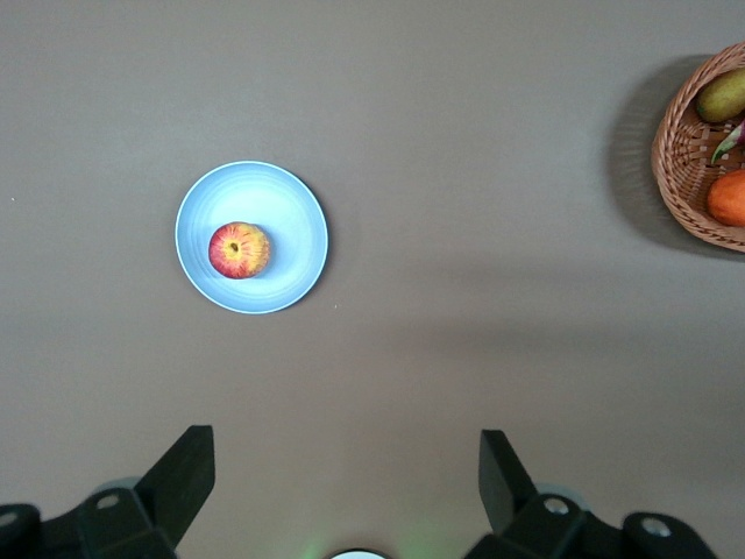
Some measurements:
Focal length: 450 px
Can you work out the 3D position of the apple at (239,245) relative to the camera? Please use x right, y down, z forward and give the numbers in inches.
-6.6, -1.9, 21.7

